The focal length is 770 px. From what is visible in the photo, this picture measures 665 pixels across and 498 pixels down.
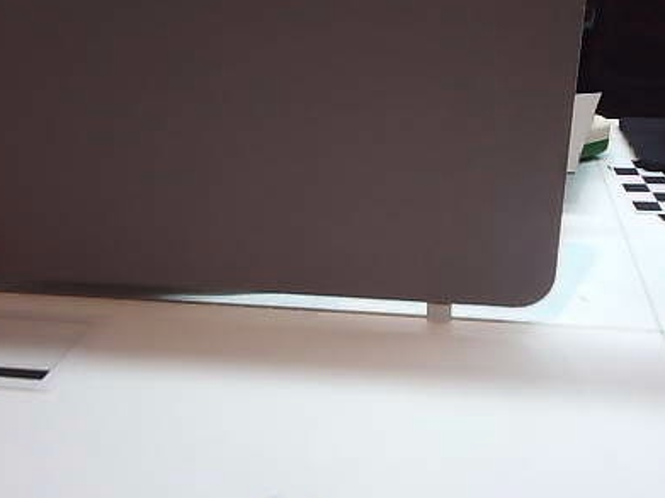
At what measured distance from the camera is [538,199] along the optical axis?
640mm

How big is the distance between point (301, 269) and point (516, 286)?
0.638 feet

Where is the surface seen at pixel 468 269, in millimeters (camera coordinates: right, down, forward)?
(121, 18, 681)

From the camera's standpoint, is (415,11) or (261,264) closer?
(415,11)

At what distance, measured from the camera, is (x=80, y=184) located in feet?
2.337

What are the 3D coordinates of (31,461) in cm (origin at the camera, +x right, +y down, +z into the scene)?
(-21.2, 15.0, 56.1)

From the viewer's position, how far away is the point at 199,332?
715 mm

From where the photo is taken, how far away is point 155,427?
23.26 inches

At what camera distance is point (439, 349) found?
674 mm

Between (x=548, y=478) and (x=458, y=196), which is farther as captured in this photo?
(x=458, y=196)

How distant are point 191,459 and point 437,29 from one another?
14.50 inches

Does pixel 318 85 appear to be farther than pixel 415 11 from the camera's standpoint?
Yes

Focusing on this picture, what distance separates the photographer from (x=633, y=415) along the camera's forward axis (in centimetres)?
58.2

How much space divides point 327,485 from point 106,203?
343 mm

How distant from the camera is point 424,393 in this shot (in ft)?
2.025

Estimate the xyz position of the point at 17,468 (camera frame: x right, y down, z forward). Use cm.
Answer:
(-21.9, 15.3, 55.6)

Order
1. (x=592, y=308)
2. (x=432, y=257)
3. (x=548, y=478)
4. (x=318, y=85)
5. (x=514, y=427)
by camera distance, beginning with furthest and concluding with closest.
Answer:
(x=592, y=308)
(x=432, y=257)
(x=318, y=85)
(x=514, y=427)
(x=548, y=478)

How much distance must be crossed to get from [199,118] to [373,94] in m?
0.151

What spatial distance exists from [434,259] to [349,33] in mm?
210

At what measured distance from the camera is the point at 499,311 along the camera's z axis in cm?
73.3

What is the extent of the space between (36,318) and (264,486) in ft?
1.092

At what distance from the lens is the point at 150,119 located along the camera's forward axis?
0.670m

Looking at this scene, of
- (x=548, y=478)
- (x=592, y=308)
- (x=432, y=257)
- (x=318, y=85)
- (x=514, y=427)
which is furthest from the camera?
(x=592, y=308)
